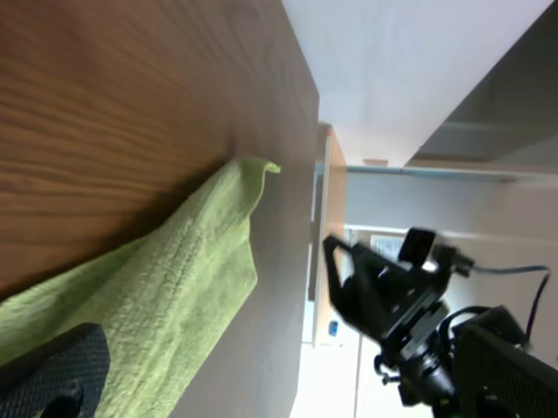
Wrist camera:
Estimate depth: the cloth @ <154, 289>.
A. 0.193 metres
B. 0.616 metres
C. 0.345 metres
A.
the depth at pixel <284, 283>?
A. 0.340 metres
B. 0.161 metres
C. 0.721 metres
C.
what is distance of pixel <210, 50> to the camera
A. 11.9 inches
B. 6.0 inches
A.
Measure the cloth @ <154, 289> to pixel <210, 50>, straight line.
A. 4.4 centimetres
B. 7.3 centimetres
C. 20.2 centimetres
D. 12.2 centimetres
C.
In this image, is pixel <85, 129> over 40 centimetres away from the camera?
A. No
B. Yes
A.
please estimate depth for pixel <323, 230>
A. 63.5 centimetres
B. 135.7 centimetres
B.
